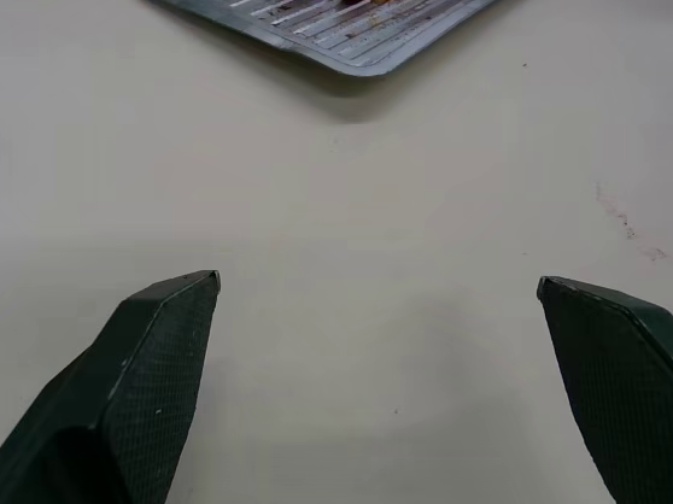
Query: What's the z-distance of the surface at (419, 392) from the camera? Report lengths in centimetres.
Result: Roughly 11 cm from the viewpoint.
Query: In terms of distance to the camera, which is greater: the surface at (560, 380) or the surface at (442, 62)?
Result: That would be the surface at (442, 62).
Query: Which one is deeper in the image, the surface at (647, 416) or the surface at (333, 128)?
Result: The more distant is the surface at (333, 128).
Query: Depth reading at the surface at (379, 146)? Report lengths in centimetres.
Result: Looks like 17 cm.
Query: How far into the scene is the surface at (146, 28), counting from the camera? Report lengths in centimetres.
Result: Looks like 20 cm.
